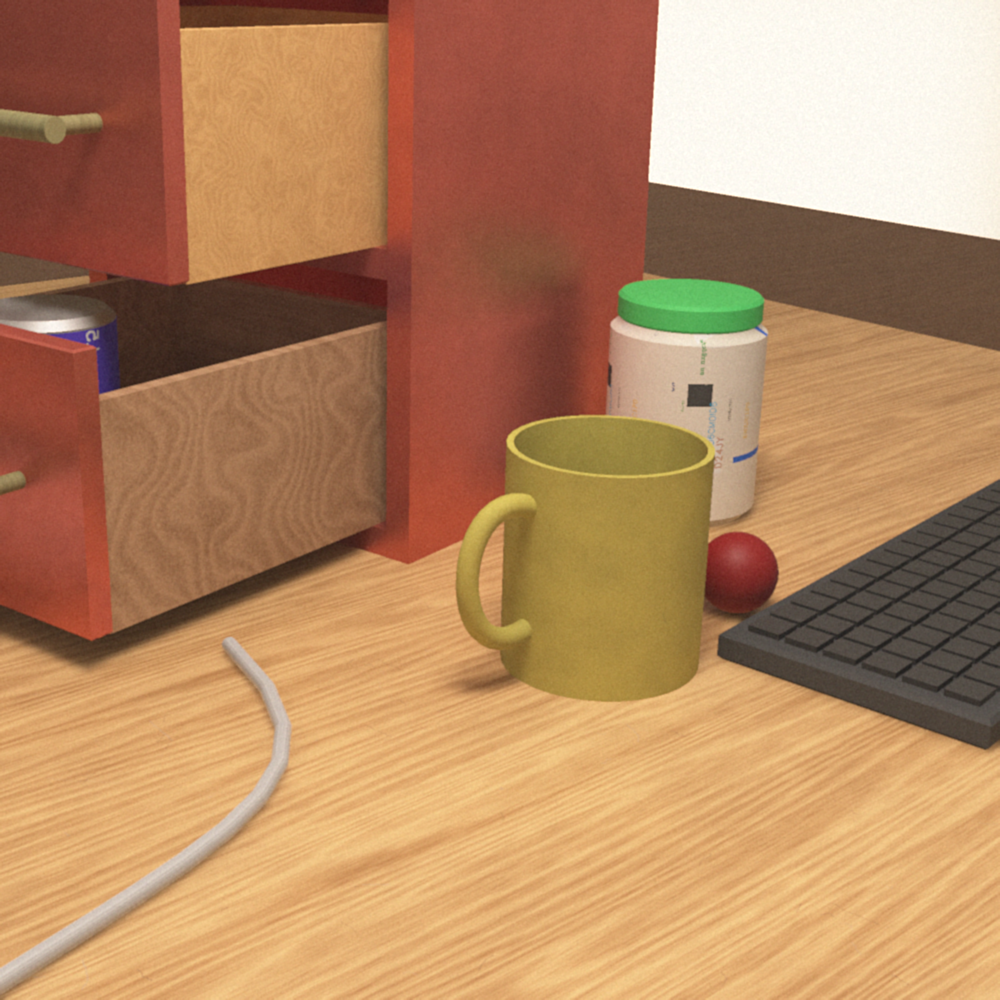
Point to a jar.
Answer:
(695, 372)

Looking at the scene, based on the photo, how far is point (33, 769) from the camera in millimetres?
602

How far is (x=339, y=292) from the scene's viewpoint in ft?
3.485

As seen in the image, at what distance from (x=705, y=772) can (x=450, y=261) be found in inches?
11.93

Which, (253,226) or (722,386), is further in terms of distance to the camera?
(722,386)

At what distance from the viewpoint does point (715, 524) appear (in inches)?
34.62

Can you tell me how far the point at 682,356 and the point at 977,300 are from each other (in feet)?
12.740

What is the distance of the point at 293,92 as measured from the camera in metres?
0.705

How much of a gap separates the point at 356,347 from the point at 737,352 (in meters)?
0.210

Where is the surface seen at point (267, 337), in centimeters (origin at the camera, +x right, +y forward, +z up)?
(-13.1, 88.4, 9.2)

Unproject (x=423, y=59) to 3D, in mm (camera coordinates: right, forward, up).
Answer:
(-36, 735, 207)

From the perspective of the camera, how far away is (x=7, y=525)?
68.9 cm

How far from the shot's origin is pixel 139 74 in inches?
25.36

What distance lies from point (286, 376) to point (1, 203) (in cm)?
15.1

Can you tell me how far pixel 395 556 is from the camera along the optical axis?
2.681ft

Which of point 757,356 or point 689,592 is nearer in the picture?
point 689,592

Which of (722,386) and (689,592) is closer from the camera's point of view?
(689,592)

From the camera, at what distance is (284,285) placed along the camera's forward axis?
3.335ft
